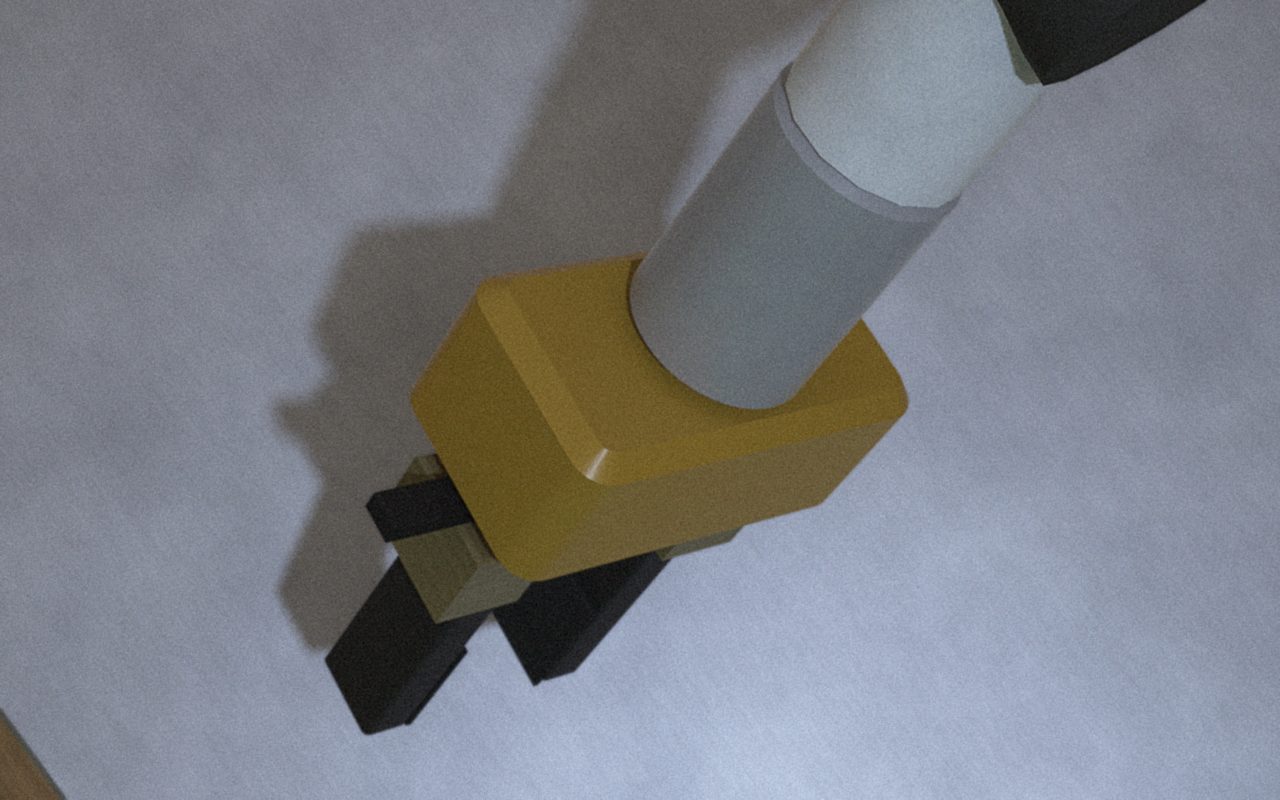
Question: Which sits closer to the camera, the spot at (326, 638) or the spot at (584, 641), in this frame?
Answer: the spot at (584, 641)

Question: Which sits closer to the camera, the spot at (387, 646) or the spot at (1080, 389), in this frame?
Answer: the spot at (387, 646)

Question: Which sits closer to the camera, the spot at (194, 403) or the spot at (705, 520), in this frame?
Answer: the spot at (705, 520)

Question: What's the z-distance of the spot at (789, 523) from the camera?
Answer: 701 millimeters

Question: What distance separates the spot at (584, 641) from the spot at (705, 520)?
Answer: 92 millimeters

